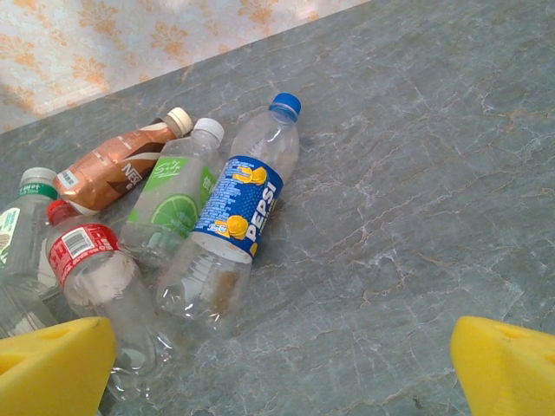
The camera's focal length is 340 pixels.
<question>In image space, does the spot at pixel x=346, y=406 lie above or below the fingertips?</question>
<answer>below</answer>
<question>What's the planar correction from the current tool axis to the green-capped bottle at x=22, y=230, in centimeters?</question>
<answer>left: 26.6 cm; down: 10.1 cm</answer>
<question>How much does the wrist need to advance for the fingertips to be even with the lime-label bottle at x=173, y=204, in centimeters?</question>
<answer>20.7 cm</answer>
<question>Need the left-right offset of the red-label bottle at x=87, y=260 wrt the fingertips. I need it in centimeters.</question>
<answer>left: 16.7 cm</answer>
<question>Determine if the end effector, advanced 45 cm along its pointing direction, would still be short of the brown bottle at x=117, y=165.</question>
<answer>nope</answer>
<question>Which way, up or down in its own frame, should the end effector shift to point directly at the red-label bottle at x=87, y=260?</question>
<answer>down</answer>
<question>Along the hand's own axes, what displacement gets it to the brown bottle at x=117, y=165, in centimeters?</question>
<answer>left: 17.5 cm; down: 4.6 cm; forward: 27.4 cm</answer>
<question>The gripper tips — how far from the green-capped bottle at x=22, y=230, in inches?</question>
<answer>14.4 in</answer>
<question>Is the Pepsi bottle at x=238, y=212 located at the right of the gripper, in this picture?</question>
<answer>nope</answer>
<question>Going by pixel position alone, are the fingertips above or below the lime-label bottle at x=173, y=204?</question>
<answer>below</answer>
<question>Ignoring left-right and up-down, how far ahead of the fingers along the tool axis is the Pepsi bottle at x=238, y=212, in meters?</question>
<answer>0.174 m</answer>
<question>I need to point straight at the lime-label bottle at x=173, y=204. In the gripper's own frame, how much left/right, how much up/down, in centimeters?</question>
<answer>left: 9.7 cm; down: 6.0 cm</answer>
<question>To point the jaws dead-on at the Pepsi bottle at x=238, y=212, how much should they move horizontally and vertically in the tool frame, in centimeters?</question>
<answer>left: 3.4 cm; down: 5.2 cm</answer>
